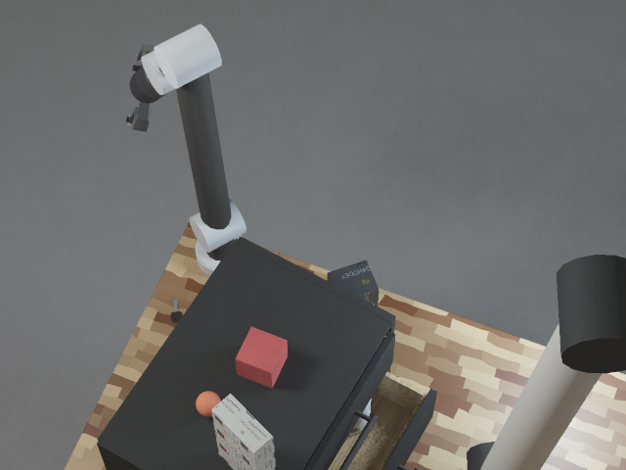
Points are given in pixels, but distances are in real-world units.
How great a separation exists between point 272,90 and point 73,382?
93.5 centimetres

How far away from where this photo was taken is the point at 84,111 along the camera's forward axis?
12.354ft

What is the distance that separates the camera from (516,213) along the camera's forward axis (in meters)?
3.612

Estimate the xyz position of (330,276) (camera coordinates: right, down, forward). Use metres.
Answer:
(0.030, 0.072, 2.538)

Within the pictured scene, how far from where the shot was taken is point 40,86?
380.3 centimetres

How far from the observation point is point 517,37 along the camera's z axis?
3874 mm

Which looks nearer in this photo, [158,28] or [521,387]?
[521,387]

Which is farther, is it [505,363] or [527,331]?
[527,331]

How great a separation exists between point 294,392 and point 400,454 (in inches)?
9.09

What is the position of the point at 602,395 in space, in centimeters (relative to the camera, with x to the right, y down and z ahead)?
(50.4, 27.9, 255.0)

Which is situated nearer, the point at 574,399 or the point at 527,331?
the point at 574,399

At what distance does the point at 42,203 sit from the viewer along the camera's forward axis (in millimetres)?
3632

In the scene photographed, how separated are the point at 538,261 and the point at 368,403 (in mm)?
1237

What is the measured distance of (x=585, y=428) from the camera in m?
2.520

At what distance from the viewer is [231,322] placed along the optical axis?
7.603ft

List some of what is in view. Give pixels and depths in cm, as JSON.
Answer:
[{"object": "ball", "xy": [206, 402], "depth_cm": 221.0}, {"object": "box", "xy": [242, 438], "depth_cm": 203.3}]

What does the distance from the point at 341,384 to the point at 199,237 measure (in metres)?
0.462

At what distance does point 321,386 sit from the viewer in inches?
89.12
